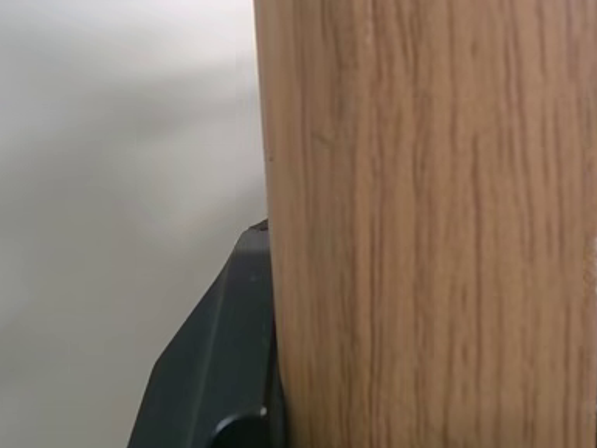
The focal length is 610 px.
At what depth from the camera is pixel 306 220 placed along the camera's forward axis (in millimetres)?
59

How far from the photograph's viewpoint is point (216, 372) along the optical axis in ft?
0.216

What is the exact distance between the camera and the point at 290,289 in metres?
0.062

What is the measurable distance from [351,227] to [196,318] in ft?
0.085

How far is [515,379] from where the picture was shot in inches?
2.29

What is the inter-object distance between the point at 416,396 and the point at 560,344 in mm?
15

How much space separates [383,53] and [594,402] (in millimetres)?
39

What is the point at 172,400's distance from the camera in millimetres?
64

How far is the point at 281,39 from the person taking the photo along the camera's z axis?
0.058 metres

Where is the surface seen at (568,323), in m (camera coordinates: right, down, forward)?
(0.026, 0.010, 0.058)

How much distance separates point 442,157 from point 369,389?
23mm

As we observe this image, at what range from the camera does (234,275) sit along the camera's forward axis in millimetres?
77

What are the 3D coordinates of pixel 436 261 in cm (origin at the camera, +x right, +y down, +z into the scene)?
(1.3, 0.3, 5.7)

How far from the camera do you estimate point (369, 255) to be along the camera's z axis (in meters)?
0.057

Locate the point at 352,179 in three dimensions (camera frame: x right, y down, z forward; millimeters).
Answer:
(5, -4, 57)

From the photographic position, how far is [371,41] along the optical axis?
0.055 m
